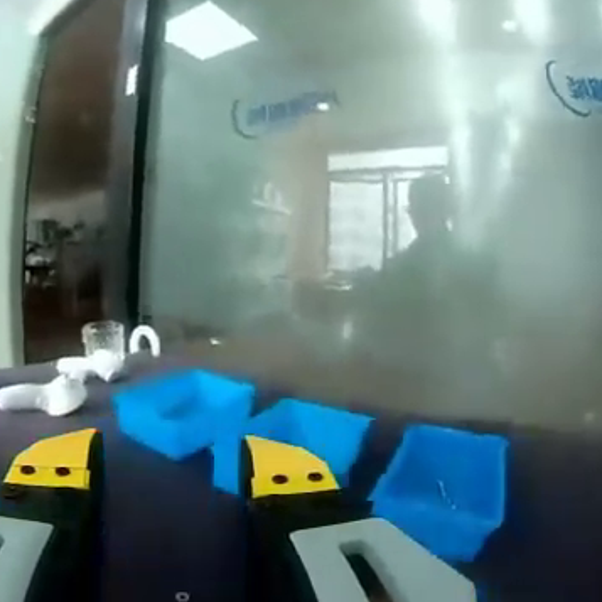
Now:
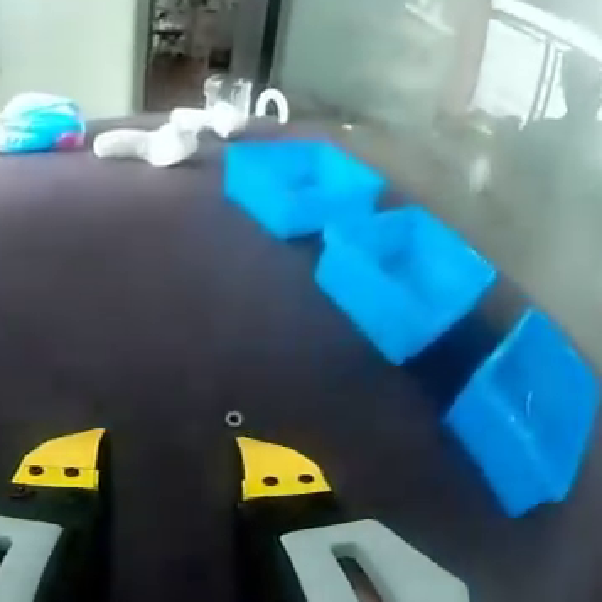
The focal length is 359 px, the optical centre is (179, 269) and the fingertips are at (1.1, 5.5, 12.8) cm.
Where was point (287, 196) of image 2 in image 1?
[174, 421]
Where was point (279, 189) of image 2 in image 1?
[165, 417]
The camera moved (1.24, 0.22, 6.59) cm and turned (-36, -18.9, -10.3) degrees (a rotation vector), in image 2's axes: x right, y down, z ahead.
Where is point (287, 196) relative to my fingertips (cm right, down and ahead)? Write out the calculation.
Match in image 1: (174, 421)
Lens distortion: small
With the camera's turn undone = (174, 421) rotated by (36, 18.9, 10.3) degrees = (290, 194)
Parallax in x = 290 - 287 = 3 px, too small to triangulate
Estimated depth ≈ 31.7 cm
Right of the camera ≈ 10.0 cm
Down from the camera ≈ -6.7 cm
From the fingertips = (right, down, depth) - fingertips = (10.0, -6.7, 31.7) - (1.1, 5.5, 12.8) = (8.9, -12.2, 18.9) cm
Between the fingers? no
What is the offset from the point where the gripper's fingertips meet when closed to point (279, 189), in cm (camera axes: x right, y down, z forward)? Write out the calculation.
Match in image 1: (165, 417)
Lens distortion: small
With the camera's turn undone = (165, 417) rotated by (36, 18.9, 10.3) degrees = (282, 189)
Parallax in x = 282 - 279 = 3 px, too small to triangulate
Estimated depth ≈ 32.4 cm
Right of the camera ≈ 9.4 cm
Down from the camera ≈ -7.5 cm
From the fingertips = (right, down, depth) - fingertips = (9.4, -7.5, 32.4) - (1.1, 5.5, 12.8) = (8.3, -13.0, 19.6) cm
Between the fingers? no
